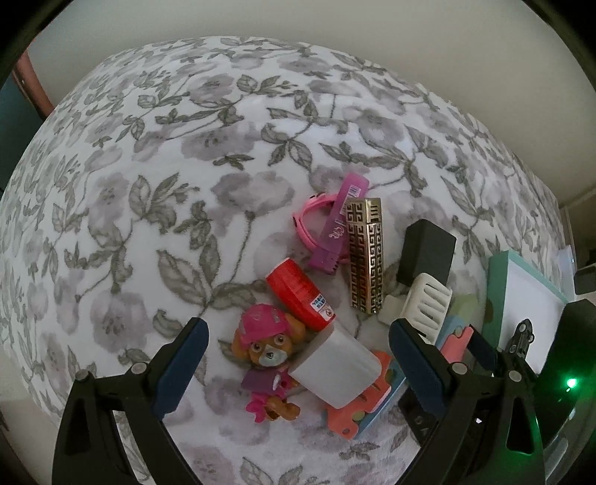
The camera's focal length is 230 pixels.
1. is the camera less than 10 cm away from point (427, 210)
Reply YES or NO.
NO
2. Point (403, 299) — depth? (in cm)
Point (403, 299) sits about 17.2 cm away.
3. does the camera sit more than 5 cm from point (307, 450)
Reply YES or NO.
YES
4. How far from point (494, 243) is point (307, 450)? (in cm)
Around 28.9 cm, point to point.
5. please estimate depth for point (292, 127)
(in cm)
Its depth is about 19.5 cm.
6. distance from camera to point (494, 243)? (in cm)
Close to 19.7 cm.
